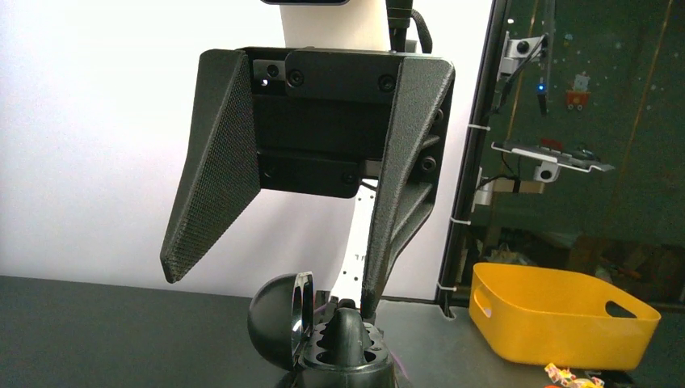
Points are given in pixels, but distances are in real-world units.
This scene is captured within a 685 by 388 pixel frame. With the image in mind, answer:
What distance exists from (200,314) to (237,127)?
2.012 feet

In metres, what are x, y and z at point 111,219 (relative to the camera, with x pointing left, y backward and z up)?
(0.481, -0.718, -0.046)

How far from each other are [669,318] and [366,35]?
114.0 cm

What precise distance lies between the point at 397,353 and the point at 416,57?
585 millimetres

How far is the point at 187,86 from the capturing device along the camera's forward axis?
67.5 cm

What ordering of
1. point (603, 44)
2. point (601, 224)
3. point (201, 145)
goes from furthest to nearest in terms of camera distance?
point (601, 224), point (603, 44), point (201, 145)

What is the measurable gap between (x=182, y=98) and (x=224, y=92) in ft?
2.043

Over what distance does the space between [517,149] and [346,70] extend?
611mm

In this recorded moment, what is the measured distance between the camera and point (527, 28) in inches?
27.13

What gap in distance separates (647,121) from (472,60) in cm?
251.4

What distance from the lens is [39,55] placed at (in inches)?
25.64

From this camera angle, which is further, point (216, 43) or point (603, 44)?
point (603, 44)

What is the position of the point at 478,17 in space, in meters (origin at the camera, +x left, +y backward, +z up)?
(-0.261, -0.684, 0.352)

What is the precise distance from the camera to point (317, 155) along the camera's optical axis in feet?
0.559

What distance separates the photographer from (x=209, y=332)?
0.609 metres

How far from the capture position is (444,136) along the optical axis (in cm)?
15.6

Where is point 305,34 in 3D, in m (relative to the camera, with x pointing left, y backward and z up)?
(0.018, -0.156, 0.073)

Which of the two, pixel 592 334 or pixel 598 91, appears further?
pixel 598 91

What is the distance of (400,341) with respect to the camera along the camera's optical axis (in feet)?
2.138

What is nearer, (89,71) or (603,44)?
(89,71)

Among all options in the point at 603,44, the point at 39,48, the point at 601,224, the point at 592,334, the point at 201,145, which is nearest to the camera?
the point at 201,145

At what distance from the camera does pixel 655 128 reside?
2.415m

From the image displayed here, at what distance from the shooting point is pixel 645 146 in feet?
8.000
